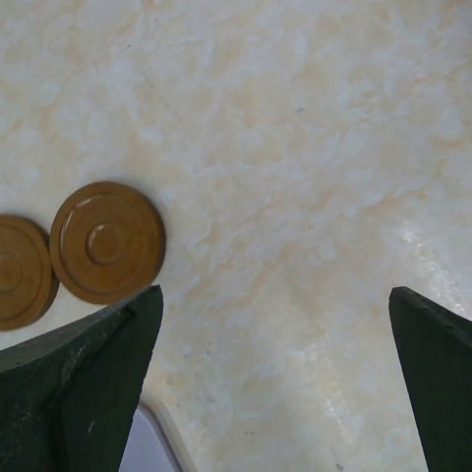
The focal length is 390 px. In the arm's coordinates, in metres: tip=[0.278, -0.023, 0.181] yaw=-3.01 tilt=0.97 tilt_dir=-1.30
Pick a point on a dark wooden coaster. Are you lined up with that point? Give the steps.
Dark wooden coaster: at (106, 240)
Where the gripper would land if lowered vertically: (318, 281)
Gap right in the picture ~ -0.188 m
Gap up in the picture ~ 0.035 m
Picture right, in the arm's axes = (cos(yaw), sin(yaw)) = (cos(-3.01), sin(-3.01)) = (-0.991, -0.131)
Picture up, in the arm's axes = (-sin(yaw), cos(yaw)) = (0.131, -0.991)
Move = gap right * picture right + gap up * picture up = -0.188 * (-0.991, -0.131) + 0.035 * (0.131, -0.991) = (0.191, -0.010) m
New position = tip + move = (0.278, -0.023) + (0.191, -0.010) = (0.469, -0.033) m
Distance to move = sqrt(0.191**2 + (-0.010)**2) = 0.191 m
Lined up (within 0.02 m)? 0.191 >= 0.02, so no
